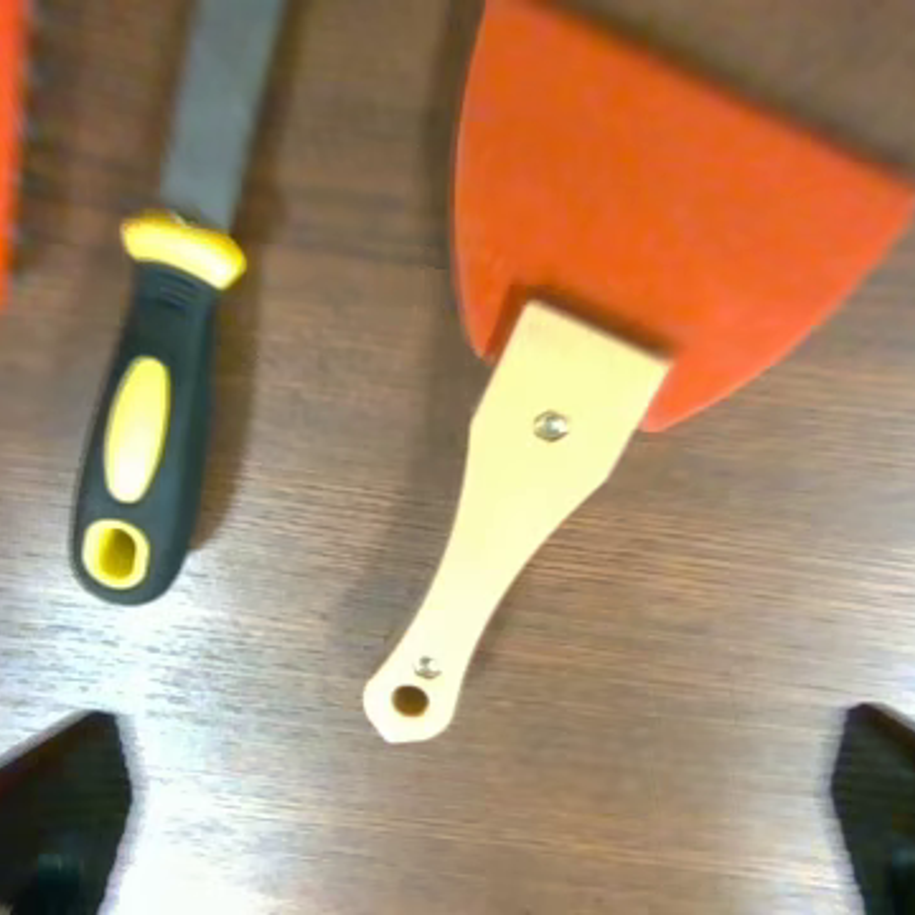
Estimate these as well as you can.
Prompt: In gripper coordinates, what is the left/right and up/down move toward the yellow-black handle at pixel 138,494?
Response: 3.3 in left, then 0.8 in down

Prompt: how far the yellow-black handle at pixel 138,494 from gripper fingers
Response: Around 5.2 in

